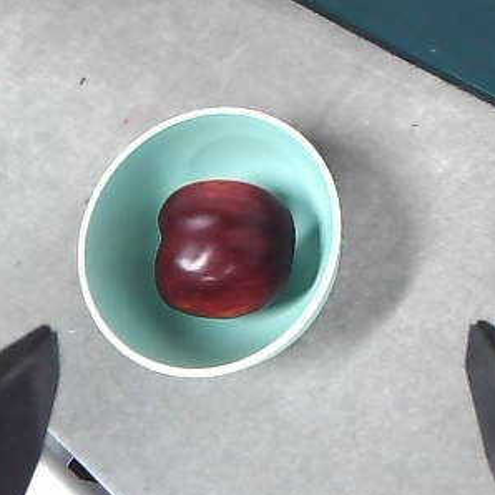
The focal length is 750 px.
What's the range from the camera to the bowl seen at column 218, row 142? A rough figure will do. Reply in plain English.
=> Maybe 0.36 m.
Is the glossy dark maroon plum seen at column 225, row 254's width under 0.11 m? Return a boolean.
=> True
How far do you reckon the glossy dark maroon plum seen at column 225, row 254 is from the bowl seen at column 218, row 142? A rough figure will do. Reply in plain English.
=> Roughly 0.07 m.
